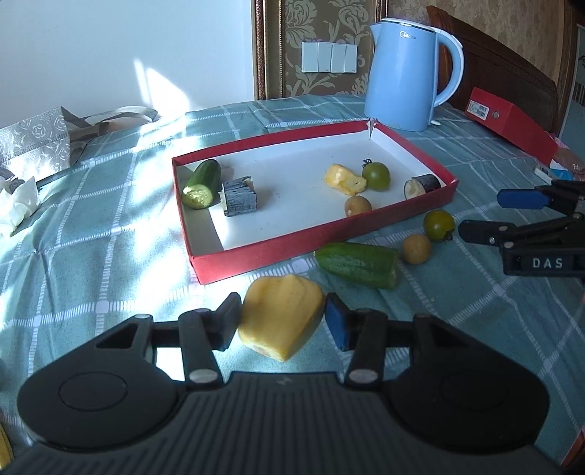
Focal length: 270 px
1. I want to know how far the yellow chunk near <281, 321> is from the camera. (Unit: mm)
130 mm
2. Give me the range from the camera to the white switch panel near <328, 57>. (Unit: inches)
25.0 in
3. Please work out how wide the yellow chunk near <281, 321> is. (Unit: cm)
4.0 cm
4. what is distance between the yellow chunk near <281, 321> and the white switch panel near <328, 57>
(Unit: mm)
741 mm
